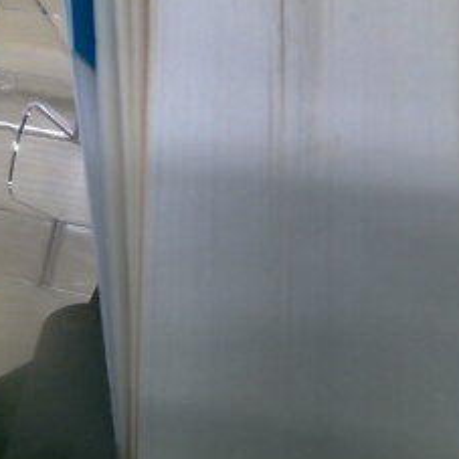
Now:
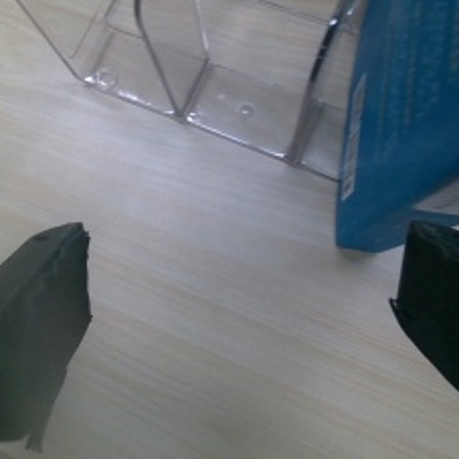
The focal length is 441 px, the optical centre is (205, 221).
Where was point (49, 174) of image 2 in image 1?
out of view
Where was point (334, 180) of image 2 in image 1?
hidden
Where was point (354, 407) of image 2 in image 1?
out of view
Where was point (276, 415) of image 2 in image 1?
out of view
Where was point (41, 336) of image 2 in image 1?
on the gripper
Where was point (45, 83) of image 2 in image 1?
out of view
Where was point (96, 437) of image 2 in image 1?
out of view
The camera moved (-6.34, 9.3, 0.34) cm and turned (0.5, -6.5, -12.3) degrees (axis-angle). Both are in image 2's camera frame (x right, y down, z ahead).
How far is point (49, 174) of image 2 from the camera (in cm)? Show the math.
Match in image 1: out of view, so can't triangulate
Depth ~ 30.2 cm
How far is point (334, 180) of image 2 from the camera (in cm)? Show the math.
Match in image 1: hidden, so can't triangulate
Depth ~ 27.7 cm
